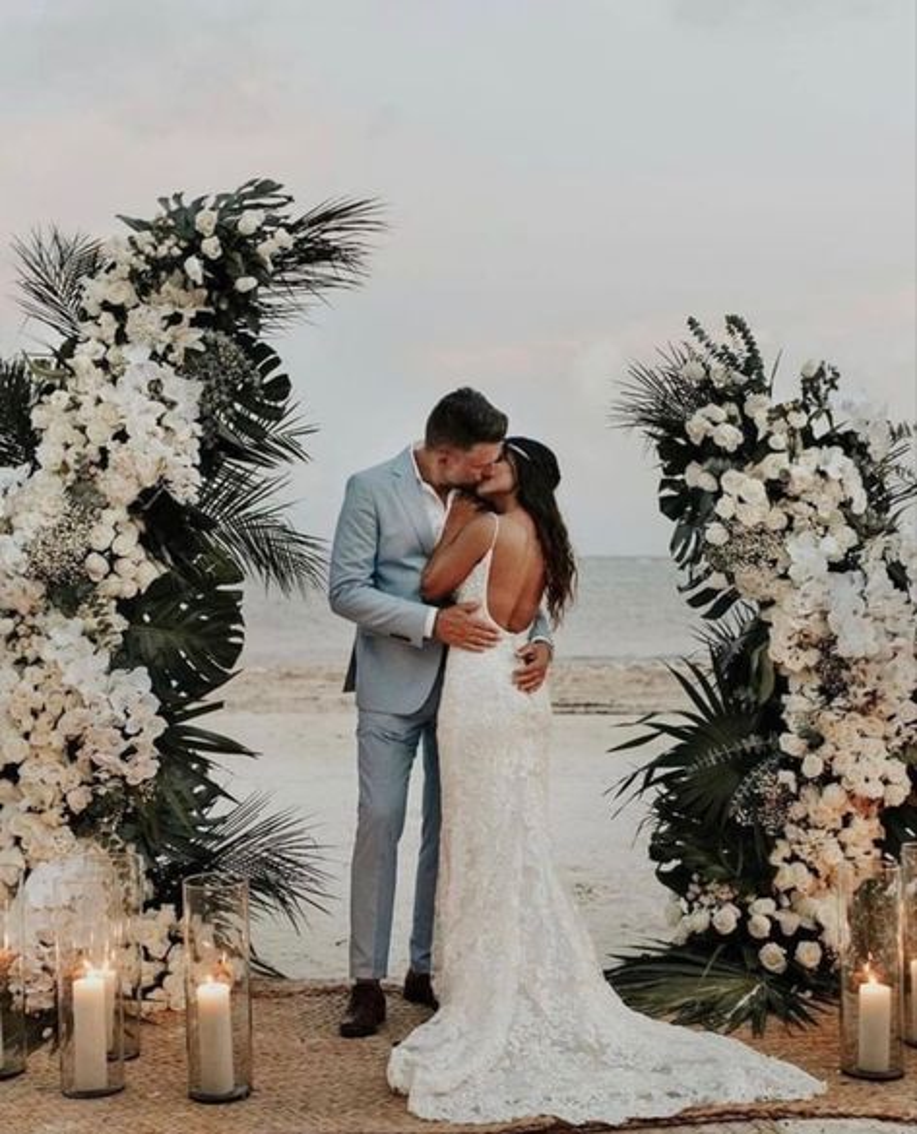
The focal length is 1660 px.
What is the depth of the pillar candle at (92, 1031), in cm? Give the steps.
Opposite edges: (88, 969), (90, 1094)
Real span ≈ 35.5 cm
Apparent span = √((90 - 88)² + (1094 - 969)²) = 125 px
Depth = focal length × real span / apparent span = 1660 × 35.5 / 125 = 471.4 cm
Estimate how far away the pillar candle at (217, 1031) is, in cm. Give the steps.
Opposite edges: (214, 979), (216, 1100)
Real span ≈ 33.9 cm
Apparent span = √((216 - 214)² + (1100 - 979)²) = 121 px
Depth = focal length × real span / apparent span = 1660 × 33.9 / 121 = 465.1 cm
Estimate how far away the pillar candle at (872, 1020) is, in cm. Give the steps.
Opposite edges: (874, 977), (873, 1075)
Real span ≈ 28.1 cm
Apparent span = √((874 - 873)² + (1075 - 977)²) = 98 px
Depth = focal length × real span / apparent span = 1660 × 28.1 / 98 = 476.0 cm
